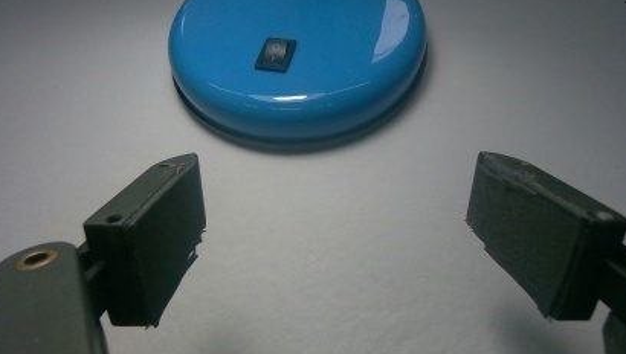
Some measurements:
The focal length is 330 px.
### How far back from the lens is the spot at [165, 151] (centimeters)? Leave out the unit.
16.3

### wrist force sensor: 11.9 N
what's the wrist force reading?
11.9 N

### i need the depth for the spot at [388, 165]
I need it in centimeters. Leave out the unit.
15.3

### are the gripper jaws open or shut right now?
open, spread apart

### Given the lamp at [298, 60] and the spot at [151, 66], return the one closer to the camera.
lamp at [298, 60]

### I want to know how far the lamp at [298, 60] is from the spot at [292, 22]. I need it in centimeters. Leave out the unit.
2.7

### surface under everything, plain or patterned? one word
Plain

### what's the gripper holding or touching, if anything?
nothing

